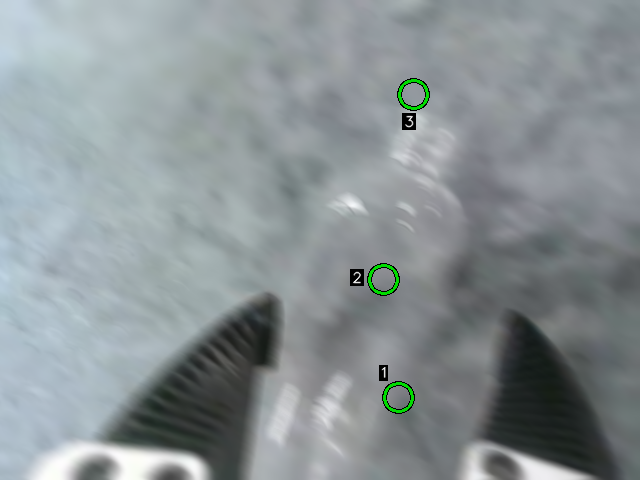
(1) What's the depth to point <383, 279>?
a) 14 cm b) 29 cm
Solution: a) 14 cm
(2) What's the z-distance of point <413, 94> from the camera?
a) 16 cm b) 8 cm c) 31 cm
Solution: a) 16 cm
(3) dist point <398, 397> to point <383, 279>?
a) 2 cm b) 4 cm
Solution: b) 4 cm
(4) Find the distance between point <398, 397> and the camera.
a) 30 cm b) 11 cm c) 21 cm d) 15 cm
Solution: d) 15 cm
